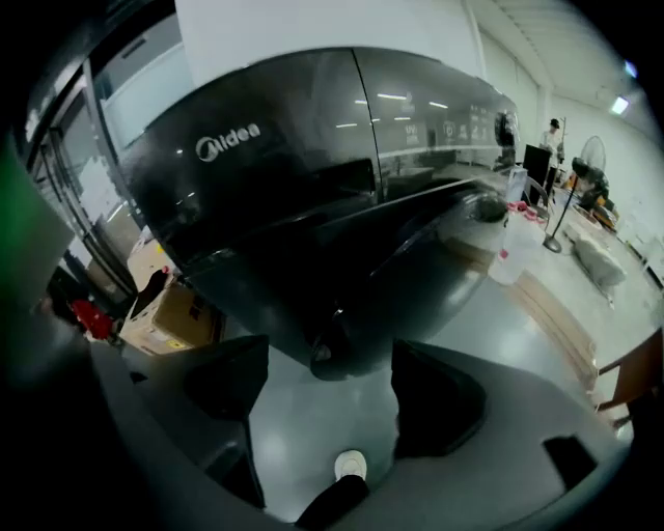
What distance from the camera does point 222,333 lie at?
2.863ft

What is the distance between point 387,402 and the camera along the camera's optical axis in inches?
19.74

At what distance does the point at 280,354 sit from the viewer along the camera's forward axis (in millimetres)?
761

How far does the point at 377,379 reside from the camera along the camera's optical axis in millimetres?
582

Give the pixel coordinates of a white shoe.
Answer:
(350, 463)

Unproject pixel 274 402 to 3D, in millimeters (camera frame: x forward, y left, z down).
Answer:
(583, 292, 687)

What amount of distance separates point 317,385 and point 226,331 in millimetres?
727

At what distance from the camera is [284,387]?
24.99 inches

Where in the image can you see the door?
(414, 266)

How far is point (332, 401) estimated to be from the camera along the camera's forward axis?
1.828 ft

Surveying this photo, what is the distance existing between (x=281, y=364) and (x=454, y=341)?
2.929 ft

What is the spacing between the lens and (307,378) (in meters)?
0.65

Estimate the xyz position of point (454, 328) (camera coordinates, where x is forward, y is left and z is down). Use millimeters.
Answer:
(646, -618, 335)

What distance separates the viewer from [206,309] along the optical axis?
0.81 meters

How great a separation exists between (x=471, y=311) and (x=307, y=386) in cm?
94.3
